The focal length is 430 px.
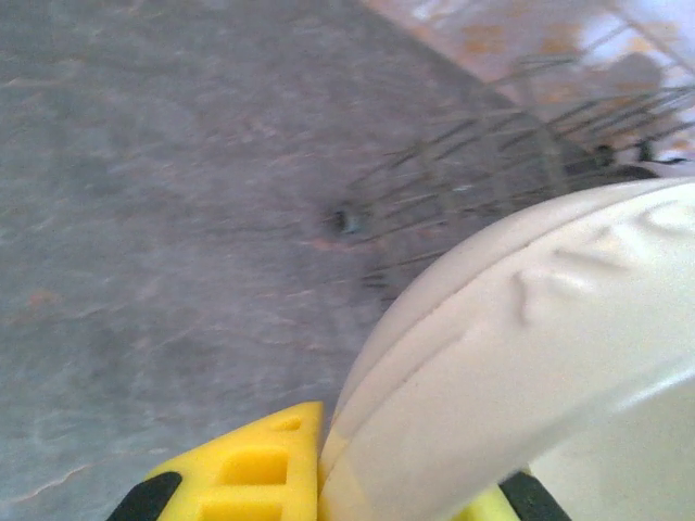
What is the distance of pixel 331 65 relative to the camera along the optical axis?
1.564 feet

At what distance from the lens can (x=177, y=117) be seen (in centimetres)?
39.0

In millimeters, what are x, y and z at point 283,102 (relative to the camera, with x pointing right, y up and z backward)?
(-60, 165, -443)

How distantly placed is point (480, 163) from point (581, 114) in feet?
0.644

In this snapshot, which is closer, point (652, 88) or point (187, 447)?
point (187, 447)

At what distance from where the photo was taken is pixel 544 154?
62.2 cm

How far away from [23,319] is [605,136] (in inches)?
29.48

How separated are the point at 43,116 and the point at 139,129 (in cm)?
7.0

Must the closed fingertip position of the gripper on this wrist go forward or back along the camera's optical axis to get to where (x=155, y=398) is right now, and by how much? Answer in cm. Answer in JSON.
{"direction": "forward", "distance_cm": 25.2}

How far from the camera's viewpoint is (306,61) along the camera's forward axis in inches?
18.25

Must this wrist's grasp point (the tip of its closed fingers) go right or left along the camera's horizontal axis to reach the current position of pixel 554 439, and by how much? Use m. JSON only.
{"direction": "right", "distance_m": 0.023}

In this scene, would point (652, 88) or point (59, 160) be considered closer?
point (59, 160)

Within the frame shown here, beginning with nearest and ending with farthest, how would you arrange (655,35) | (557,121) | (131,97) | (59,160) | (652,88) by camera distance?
1. (59,160)
2. (131,97)
3. (655,35)
4. (652,88)
5. (557,121)

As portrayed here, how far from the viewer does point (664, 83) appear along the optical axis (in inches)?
21.37

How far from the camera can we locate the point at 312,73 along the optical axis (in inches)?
18.26

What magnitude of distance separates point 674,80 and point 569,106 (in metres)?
0.119

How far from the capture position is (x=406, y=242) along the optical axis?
1.590ft

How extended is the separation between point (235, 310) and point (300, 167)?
160 mm

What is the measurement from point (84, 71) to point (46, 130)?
6.3 cm

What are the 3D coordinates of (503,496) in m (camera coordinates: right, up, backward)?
(0.021, -0.031, -0.056)

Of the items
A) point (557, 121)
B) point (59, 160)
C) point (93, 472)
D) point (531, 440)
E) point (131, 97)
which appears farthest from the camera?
point (557, 121)

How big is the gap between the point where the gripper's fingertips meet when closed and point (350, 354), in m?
0.342

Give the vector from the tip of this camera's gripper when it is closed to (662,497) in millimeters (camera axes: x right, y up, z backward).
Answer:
(82, -26, -16)

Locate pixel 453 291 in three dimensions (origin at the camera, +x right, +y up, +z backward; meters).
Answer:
(0.018, -0.005, -0.069)

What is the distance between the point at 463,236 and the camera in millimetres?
525

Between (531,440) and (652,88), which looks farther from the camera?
(652,88)

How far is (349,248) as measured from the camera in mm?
450
